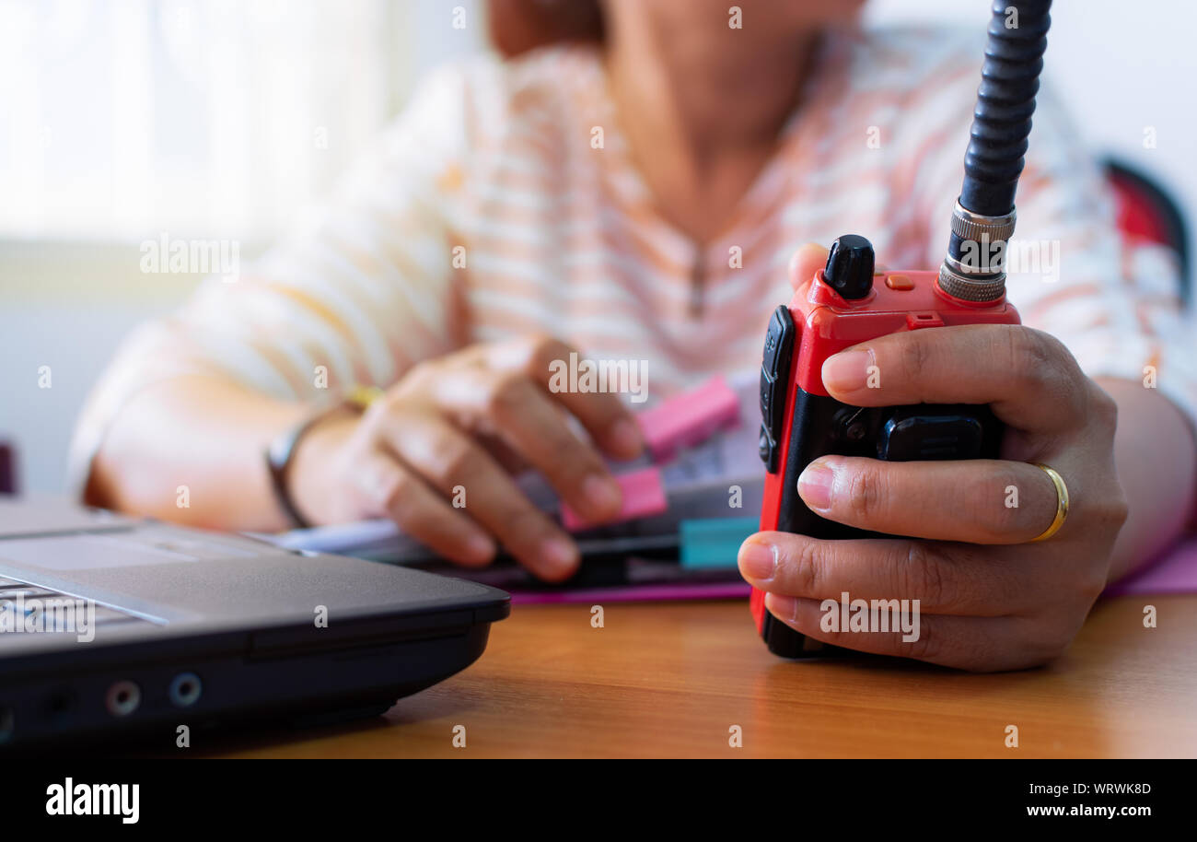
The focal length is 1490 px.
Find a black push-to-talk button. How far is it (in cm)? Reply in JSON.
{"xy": [774, 382], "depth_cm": 42.7}
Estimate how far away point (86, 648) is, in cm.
34.5
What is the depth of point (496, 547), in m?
0.55
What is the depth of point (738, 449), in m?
0.54
